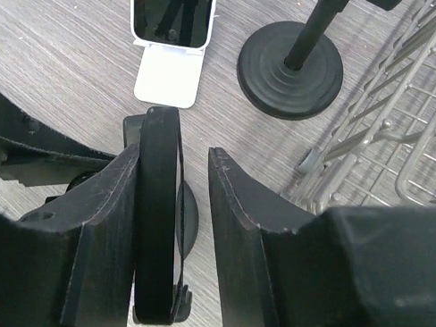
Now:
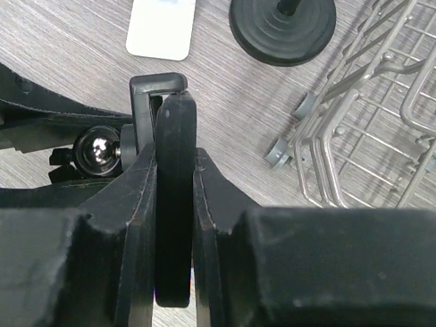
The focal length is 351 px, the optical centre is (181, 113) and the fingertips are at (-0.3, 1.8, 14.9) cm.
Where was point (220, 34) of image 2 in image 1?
[227, 84]
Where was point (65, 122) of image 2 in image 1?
[67, 164]
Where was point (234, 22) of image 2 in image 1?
[241, 74]
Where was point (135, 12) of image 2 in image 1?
[144, 60]
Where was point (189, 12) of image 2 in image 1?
[198, 62]
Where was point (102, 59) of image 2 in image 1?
[110, 102]
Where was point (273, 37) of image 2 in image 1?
[279, 90]
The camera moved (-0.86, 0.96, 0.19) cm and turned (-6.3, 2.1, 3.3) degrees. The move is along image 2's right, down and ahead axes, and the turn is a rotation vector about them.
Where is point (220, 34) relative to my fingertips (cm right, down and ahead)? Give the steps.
Same point in image 1: (227, 84)
Lens distortion: small
Corrected for the turn = (227, 84) rotated by (6.3, -2.1, -3.3) degrees = (212, 43)
Shift in y = 43 − 34 = 9 px, too small to triangulate
Depth by eye ≈ 37.1 cm
Right of the camera = (x − centre x) × depth / focal length = (220 − 181) × 37.1 / 351 = 4.1 cm
Down from the camera = (y − centre y) × depth / focal length = (34 − 113) × 37.1 / 351 = -8.4 cm
Offset = (right, down, depth) − fingertips = (4.1, -8.4, 37.1) − (-0.3, 1.8, 14.9) = (4.4, -10.2, 22.2) cm
Would closing now pinch that exact spot? no
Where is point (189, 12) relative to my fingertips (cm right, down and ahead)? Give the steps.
Same point in image 1: (198, 62)
Lens distortion: small
Corrected for the turn = (198, 62) rotated by (6.3, -2.1, -3.3) degrees = (181, 21)
Shift in y = 21 − 12 = 9 px, too small to triangulate
Depth by eye ≈ 36.8 cm
Right of the camera = (x − centre x) × depth / focal length = (189 − 181) × 36.8 / 351 = 0.8 cm
Down from the camera = (y − centre y) × depth / focal length = (12 − 113) × 36.8 / 351 = -10.6 cm
Offset = (right, down, depth) − fingertips = (0.8, -10.6, 36.8) − (-0.3, 1.8, 14.9) = (1.1, -12.4, 21.9) cm
Would closing now pinch that exact spot? no
